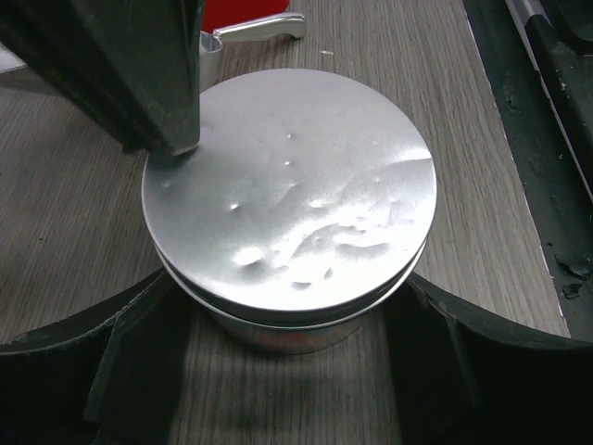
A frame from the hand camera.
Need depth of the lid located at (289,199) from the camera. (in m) 0.10
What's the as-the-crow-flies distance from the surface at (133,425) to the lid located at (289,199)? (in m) 0.07
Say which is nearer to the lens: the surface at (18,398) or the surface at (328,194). surface at (18,398)
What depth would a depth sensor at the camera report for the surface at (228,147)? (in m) 0.10
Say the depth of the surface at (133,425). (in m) 0.09
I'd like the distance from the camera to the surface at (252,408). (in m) 0.13
